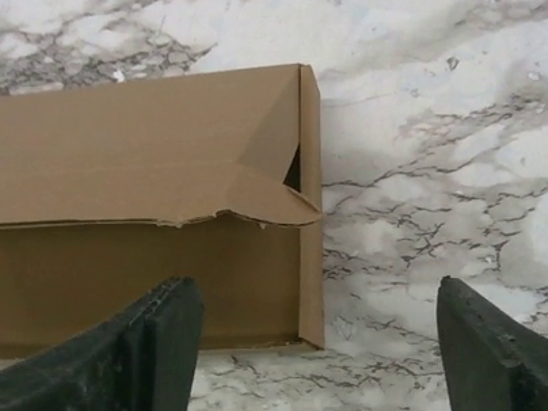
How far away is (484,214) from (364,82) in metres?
0.094

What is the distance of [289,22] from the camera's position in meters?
0.329

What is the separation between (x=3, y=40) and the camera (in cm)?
37.6

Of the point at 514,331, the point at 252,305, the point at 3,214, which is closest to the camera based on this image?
the point at 514,331

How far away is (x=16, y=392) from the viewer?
8.1 cm

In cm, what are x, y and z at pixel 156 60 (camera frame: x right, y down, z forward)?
(-6.5, -8.2, 34.2)

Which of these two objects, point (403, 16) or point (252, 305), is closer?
point (252, 305)

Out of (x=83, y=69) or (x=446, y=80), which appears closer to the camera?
(x=446, y=80)

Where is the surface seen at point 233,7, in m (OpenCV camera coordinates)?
(-0.022, -0.113, 0.342)

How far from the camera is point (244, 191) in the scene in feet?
0.480

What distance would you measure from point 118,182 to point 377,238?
0.483ft

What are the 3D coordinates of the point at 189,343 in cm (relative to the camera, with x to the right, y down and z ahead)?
(-1.9, 3.2, 14.0)

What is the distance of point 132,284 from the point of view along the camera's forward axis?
29.6 cm

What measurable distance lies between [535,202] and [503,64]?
2.98 inches

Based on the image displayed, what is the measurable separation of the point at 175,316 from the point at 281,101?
122 mm

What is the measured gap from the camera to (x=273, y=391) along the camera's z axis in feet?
0.864

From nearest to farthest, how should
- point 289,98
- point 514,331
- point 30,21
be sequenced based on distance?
point 514,331, point 289,98, point 30,21

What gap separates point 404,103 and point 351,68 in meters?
0.036

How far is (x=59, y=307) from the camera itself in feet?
0.991

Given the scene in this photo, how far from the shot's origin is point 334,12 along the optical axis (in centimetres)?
32.4

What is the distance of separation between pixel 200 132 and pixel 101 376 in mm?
114

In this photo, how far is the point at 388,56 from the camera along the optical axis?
30.7 cm

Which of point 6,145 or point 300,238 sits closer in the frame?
point 6,145
